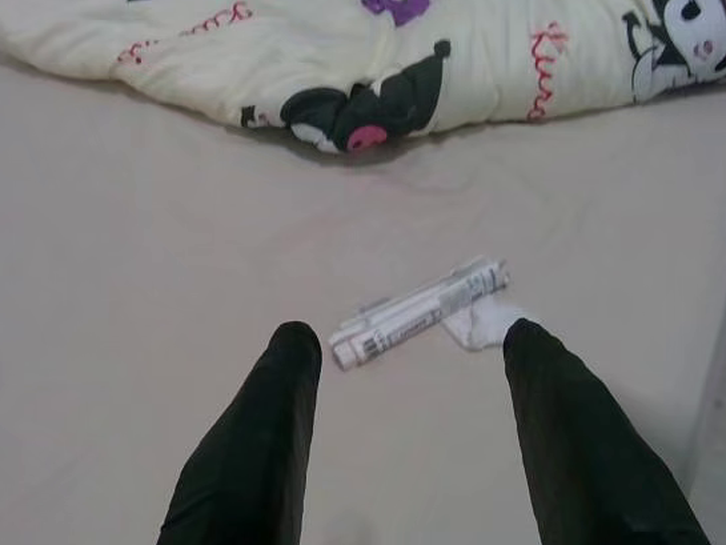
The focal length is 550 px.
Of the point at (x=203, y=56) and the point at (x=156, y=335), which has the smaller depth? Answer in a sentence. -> The point at (x=156, y=335) is nearer.
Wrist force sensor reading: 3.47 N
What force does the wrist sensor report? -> 3.47 N
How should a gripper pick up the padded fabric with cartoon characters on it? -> Pinch a fold and lift gently
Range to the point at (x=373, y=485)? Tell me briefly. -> Depth: 13.3 in.
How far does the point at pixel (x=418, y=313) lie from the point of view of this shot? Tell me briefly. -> Roughly 15.4 in.
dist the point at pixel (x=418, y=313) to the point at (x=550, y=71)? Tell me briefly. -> About 10.7 in.
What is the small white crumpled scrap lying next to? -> A slim white item with printing
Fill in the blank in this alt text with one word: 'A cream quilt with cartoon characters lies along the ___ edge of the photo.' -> Top
